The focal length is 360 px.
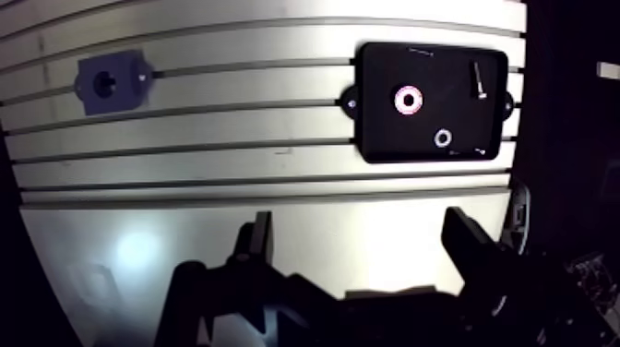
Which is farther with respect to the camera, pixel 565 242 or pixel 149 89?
pixel 565 242

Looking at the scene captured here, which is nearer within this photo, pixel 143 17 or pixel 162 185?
pixel 143 17

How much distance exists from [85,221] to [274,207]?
29.9 cm

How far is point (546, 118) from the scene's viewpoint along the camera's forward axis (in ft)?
4.44

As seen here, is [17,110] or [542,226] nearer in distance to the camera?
[17,110]

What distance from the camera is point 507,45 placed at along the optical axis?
0.39 m

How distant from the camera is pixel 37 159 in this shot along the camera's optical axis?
45.2cm

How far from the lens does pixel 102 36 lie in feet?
1.26

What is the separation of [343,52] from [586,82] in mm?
1680

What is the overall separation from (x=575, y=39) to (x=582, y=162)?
672 millimetres

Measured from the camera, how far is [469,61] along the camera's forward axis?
0.40 meters

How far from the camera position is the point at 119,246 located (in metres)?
0.49

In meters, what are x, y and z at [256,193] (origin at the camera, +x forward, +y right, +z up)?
(0.472, -0.054, -0.022)

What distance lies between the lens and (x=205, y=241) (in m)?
0.49

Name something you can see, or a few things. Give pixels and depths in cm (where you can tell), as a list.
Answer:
- black tray [378, 143]: 44.0 cm
- smaller ring [444, 138]
- blue housing [109, 82]: 40.3 cm
- bolt [478, 79]: 39.7 cm
- bearing [407, 100]: 41.7 cm

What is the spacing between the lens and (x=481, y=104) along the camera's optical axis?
1.378ft

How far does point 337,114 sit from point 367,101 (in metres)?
0.04

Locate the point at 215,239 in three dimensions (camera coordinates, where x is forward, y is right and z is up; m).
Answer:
(0.488, -0.115, -0.088)
